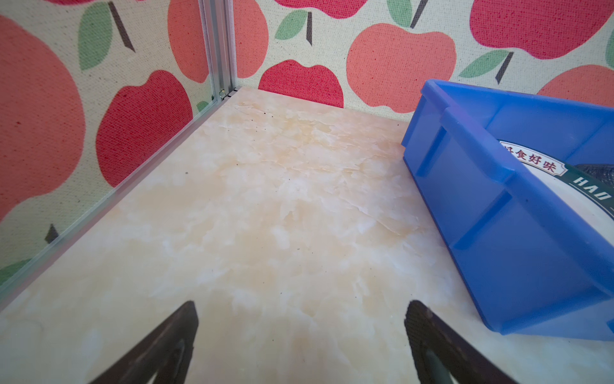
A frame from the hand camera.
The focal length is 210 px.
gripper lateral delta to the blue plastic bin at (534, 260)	14.5 centimeters to the right.
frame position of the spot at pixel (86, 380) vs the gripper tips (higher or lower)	Lower.
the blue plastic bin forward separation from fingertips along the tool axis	3.7 centimeters.
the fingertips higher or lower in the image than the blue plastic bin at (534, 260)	Lower.
